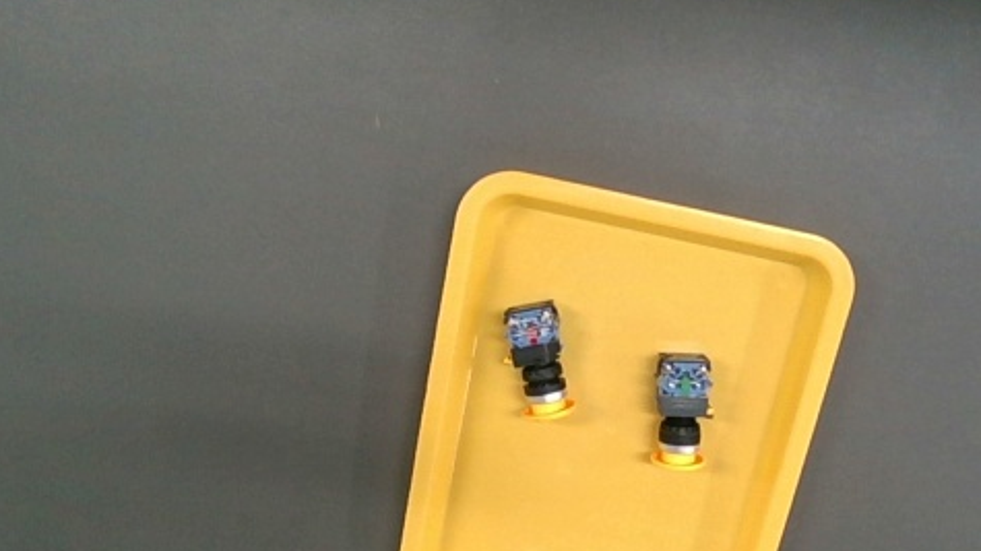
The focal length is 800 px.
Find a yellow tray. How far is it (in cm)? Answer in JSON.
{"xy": [546, 535], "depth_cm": 60.3}
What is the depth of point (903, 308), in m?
0.553
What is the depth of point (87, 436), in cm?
59.5
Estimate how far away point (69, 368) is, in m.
0.582
